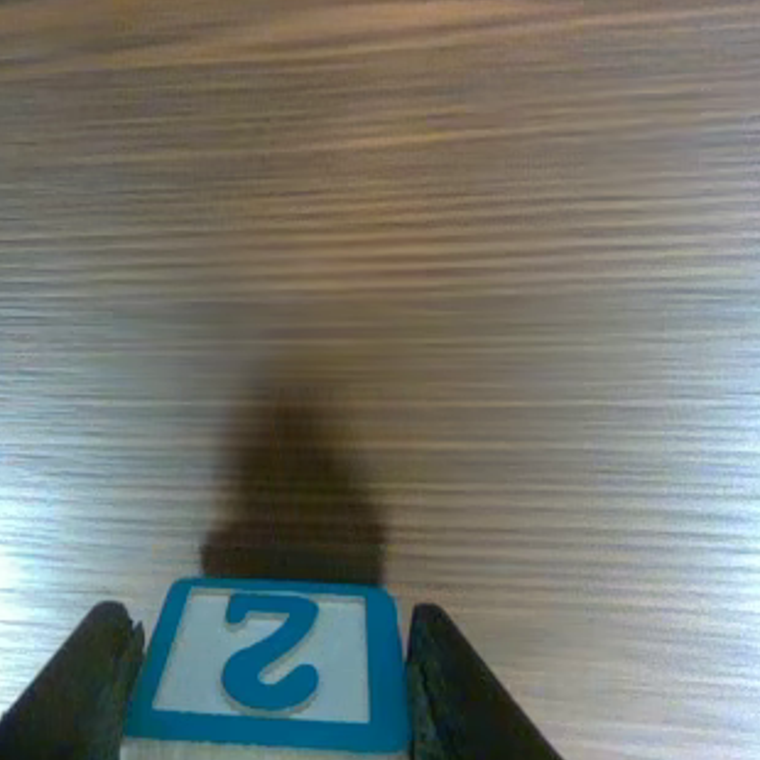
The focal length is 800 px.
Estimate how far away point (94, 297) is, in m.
0.09
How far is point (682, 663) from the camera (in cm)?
9.9
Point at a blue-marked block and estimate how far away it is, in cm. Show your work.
Location: (266, 712)
Edges: (138, 688), (403, 688)
Span in pixels = 403 - 138 = 265 px
Actual span ≈ 2.7 cm
Distance from the camera = focal length * actual span / span in pixels = 800 * 2.7 / 265 = 8.2 cm
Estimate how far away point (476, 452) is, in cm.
9.3
